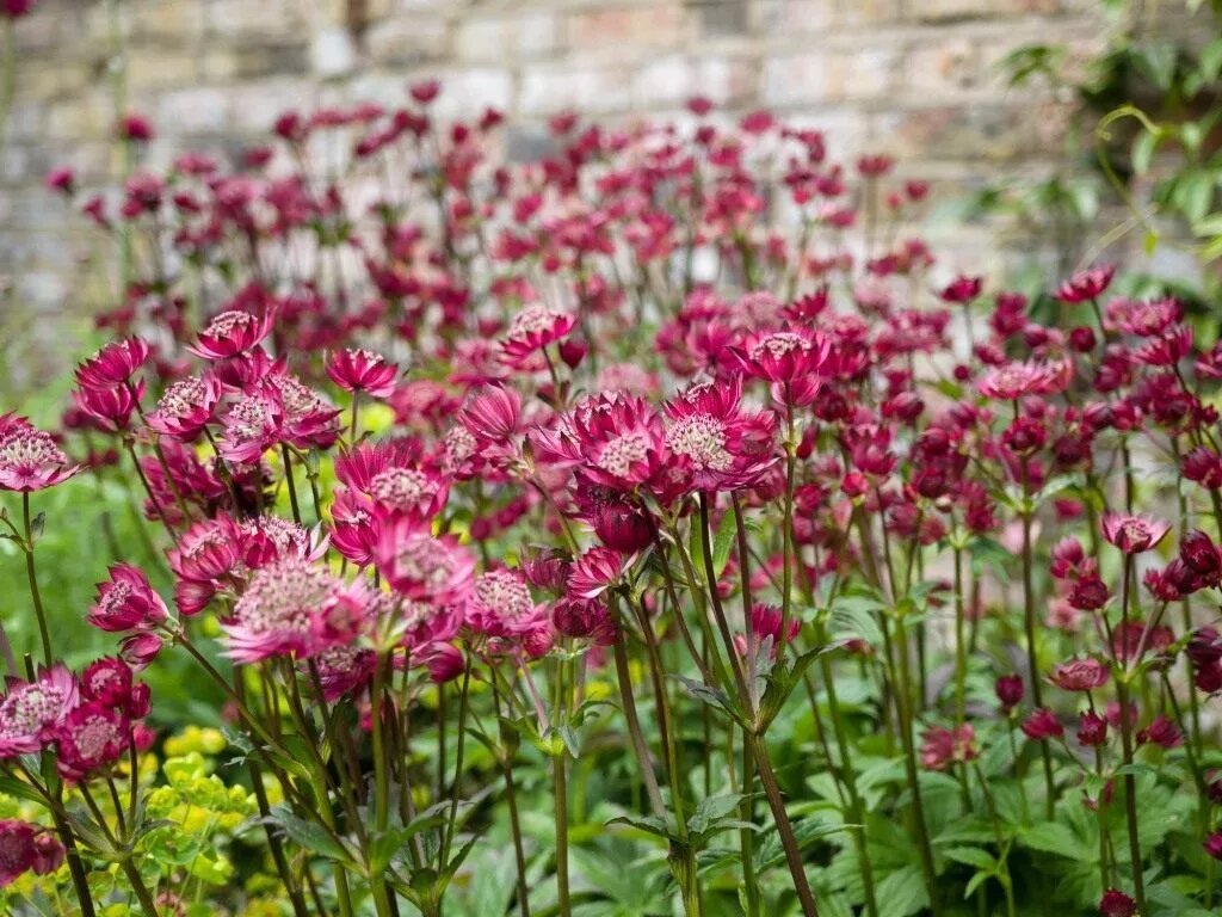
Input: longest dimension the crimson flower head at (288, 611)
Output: About 3.4 centimeters.
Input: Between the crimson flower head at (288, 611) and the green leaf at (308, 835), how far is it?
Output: About 7.0 centimeters.
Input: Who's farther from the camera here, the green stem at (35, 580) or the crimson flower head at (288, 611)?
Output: The green stem.
